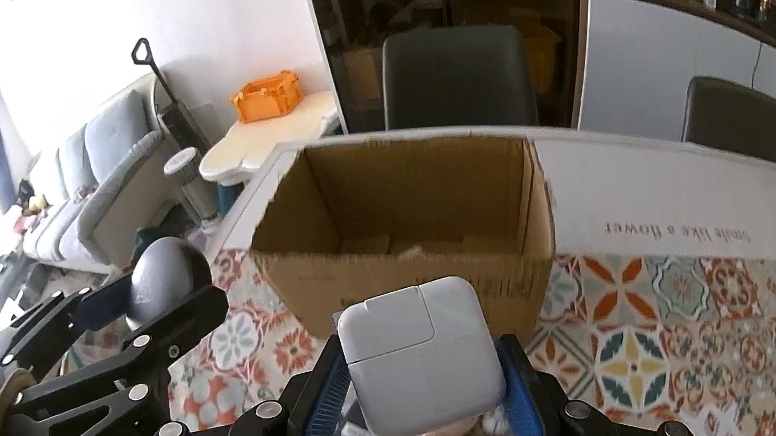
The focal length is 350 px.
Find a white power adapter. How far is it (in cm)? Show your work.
Location: (418, 349)
Edges: (352, 380), (490, 336)
Size in pixels = sqrt((490 - 352)^2 + (380 - 336)^2) = 145 px
Actual size: about 4.3 cm
Depth = focal length * actual size / size in pixels = 350 * 4.3 / 145 = 10.4 cm
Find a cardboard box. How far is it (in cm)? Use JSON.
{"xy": [359, 221], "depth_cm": 40.5}
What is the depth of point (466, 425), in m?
0.269
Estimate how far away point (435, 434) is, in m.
0.260
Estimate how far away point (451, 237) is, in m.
0.418
